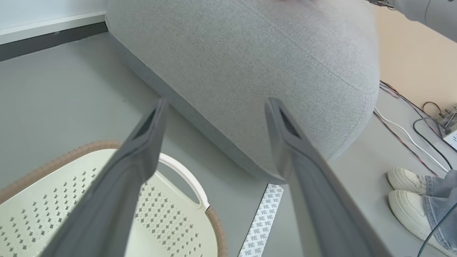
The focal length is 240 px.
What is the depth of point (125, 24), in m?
0.511
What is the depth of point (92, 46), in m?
0.643
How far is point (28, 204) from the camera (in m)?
0.272
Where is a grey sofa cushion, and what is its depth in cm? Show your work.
Position in the image: (232, 47)
Endpoints: (108, 2), (371, 110)
Span in the image = sqrt((371 - 108)^2 + (110 - 2)^2) = 284 px
True span: about 55.2 cm
Distance from the camera = focal length * true span / span in the image = 240 * 55.2 / 284 = 46.6 cm
